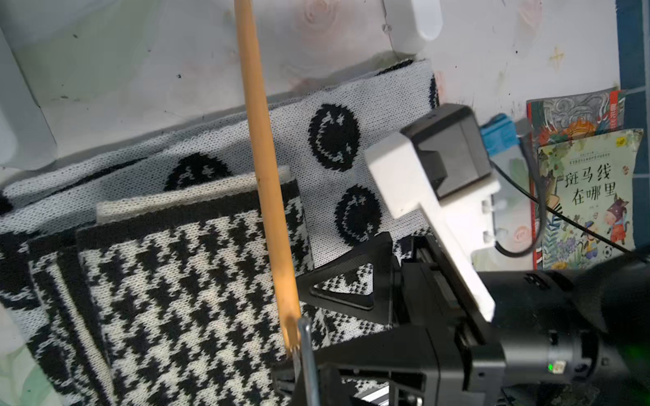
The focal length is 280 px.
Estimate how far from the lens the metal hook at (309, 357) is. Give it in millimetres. Maybe 81 millimetres.
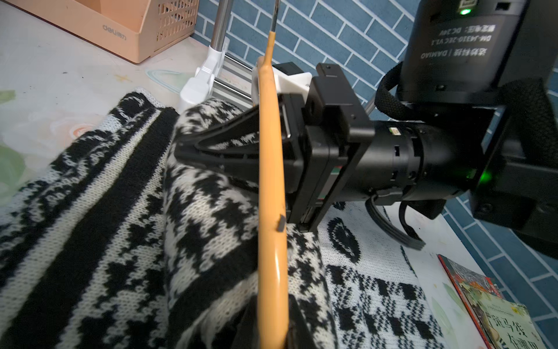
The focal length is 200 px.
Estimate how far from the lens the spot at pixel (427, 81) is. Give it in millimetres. Maybe 116 millimetres.
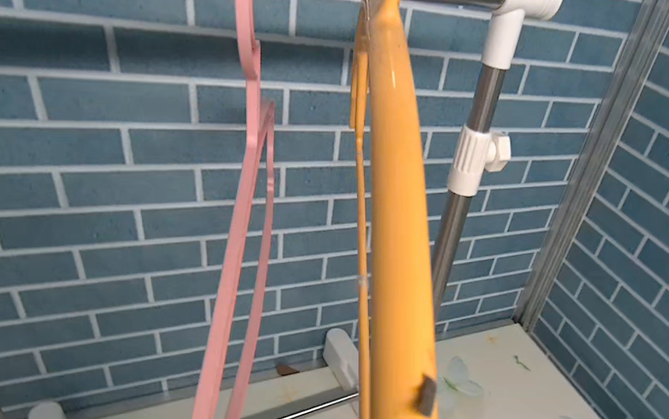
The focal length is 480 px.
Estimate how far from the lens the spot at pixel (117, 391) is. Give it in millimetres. Maybe 633 millimetres.
